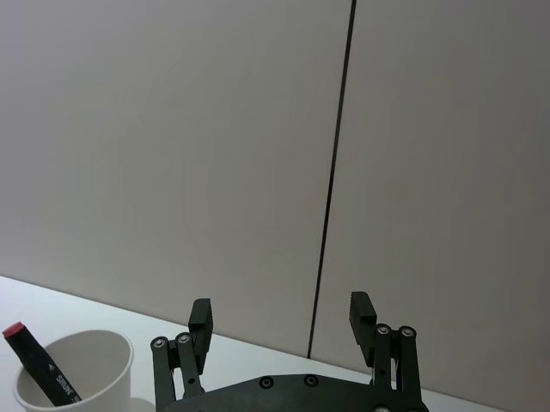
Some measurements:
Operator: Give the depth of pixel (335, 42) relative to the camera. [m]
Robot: about 0.316 m
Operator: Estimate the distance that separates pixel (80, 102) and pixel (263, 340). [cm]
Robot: about 39.7 cm
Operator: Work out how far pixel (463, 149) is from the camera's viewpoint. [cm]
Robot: about 31.1 cm
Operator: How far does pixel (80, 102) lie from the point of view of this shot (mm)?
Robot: about 429 mm
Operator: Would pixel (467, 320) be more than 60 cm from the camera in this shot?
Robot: no
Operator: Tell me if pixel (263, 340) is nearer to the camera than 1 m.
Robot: yes
